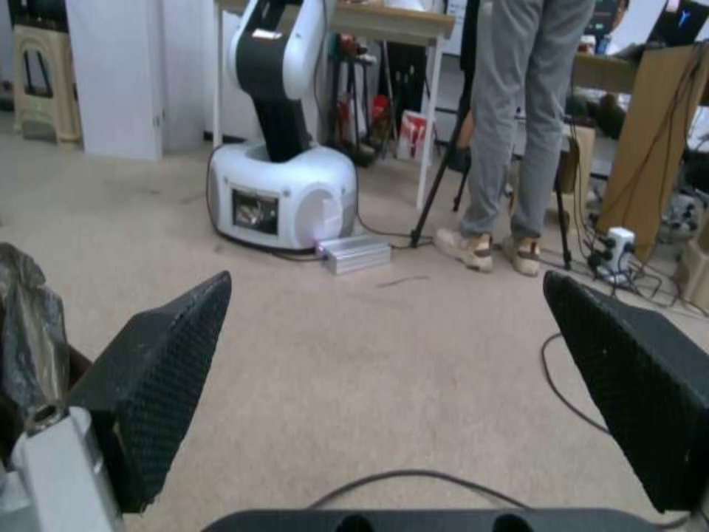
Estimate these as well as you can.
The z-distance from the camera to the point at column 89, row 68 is 1.764m.
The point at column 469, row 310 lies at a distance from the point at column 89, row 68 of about 1.981m.
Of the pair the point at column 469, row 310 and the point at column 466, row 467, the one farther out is the point at column 469, row 310.
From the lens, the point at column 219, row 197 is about 1.143m away.
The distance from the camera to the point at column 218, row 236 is 1.234m.
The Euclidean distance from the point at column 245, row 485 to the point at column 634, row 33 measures 2.995m.
